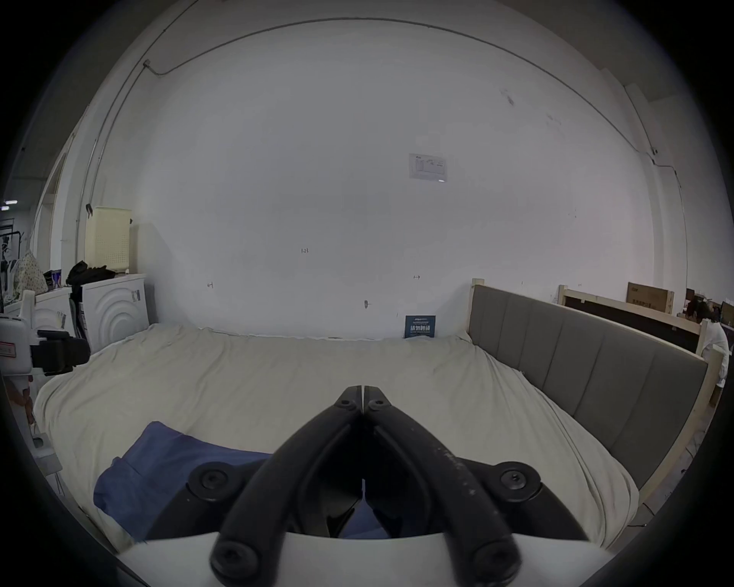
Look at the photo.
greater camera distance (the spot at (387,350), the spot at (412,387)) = The spot at (387,350).
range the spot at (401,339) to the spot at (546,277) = 115.2 centimetres.
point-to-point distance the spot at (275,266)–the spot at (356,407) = 118.3 centimetres.
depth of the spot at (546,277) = 120.2 centimetres.
